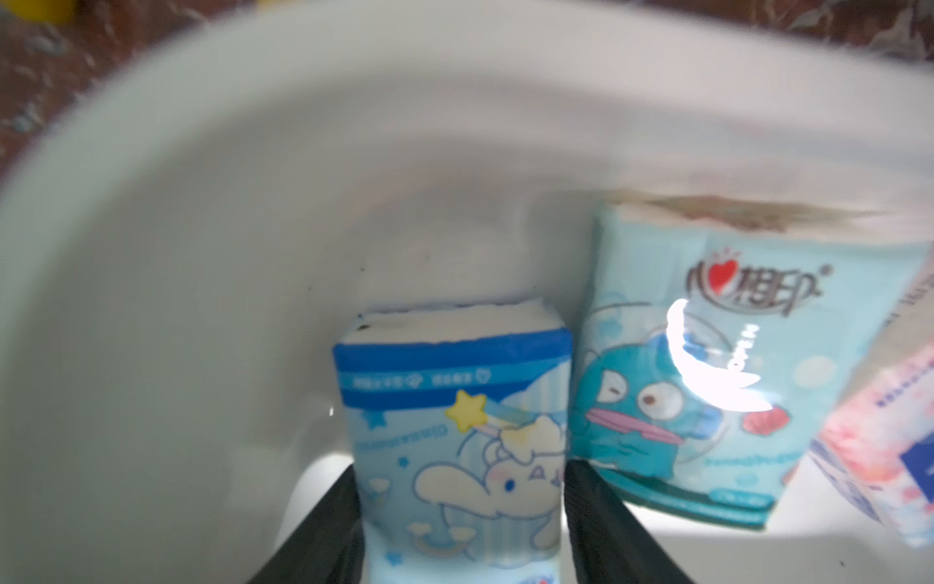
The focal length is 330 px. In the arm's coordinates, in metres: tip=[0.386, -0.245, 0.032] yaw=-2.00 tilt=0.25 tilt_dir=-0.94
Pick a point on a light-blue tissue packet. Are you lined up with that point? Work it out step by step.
Light-blue tissue packet: pixel (731, 325)
Where the gripper would land: (467, 475)
Gap right in the image ≈ 0.053 m
Gap up in the image ≈ 0.048 m
Image right, in the arm's axes = (cos(yaw), sin(yaw)) = (cos(-2.00), sin(-2.00)) = (-0.416, -0.909)
Image up, in the arm's axes = (-sin(yaw), cos(yaw)) = (0.909, -0.416)
Move = gap right × image right + gap up × image up = 0.053 × (-0.416, -0.909) + 0.048 × (0.909, -0.416) = (0.022, -0.068) m
Target = tip + move = (0.386, -0.245) + (0.022, -0.068) = (0.408, -0.313) m
Length of the move = √(0.022² + (-0.068)²) = 0.071 m
Lined up (within 0.02 m)? 0.071 ≥ 0.02, so no
